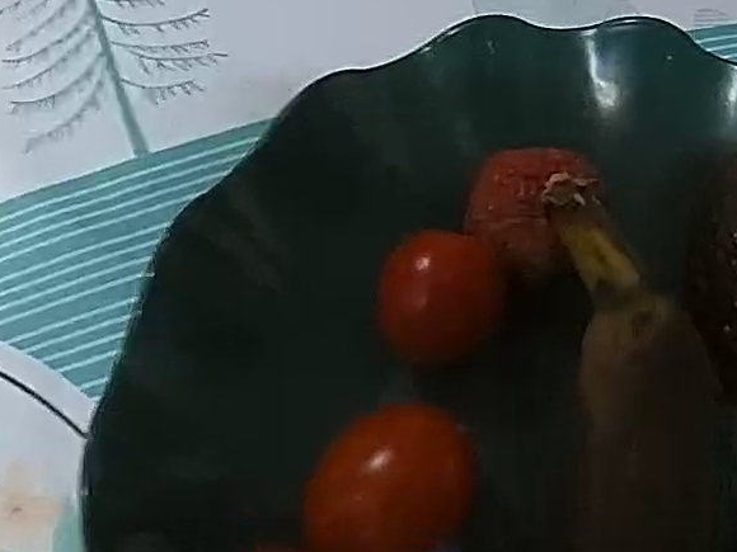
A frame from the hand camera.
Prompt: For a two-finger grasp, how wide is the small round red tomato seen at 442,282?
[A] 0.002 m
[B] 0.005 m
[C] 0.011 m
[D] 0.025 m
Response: D

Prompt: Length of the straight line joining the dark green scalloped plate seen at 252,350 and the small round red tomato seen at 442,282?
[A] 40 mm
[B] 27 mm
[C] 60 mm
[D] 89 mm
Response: A

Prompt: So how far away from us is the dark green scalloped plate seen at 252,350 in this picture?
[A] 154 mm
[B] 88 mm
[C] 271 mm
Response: A

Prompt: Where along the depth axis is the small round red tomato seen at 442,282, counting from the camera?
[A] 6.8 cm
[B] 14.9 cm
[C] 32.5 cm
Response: B

